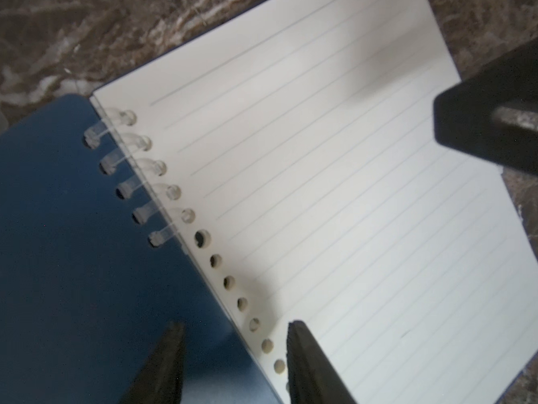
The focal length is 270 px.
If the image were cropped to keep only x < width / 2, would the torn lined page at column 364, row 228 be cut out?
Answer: yes
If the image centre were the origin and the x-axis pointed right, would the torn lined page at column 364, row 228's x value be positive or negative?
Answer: positive
